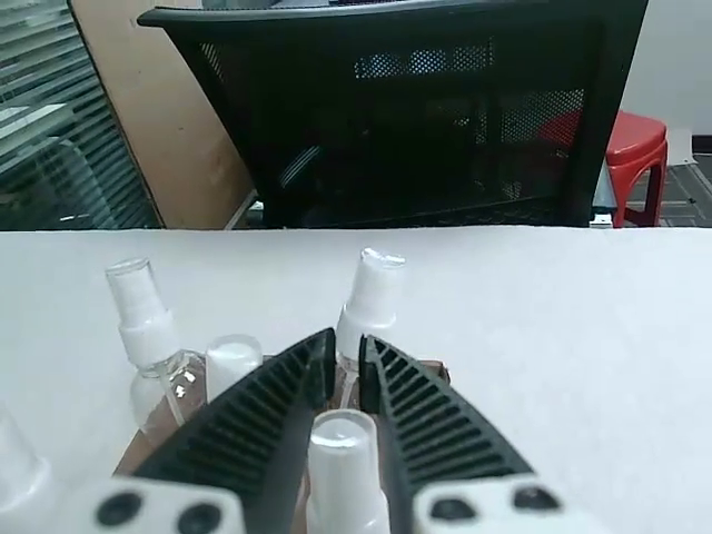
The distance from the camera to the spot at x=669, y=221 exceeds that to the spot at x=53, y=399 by 1259 mm.
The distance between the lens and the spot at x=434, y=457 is 87 mm.
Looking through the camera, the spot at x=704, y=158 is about 1945 mm away.
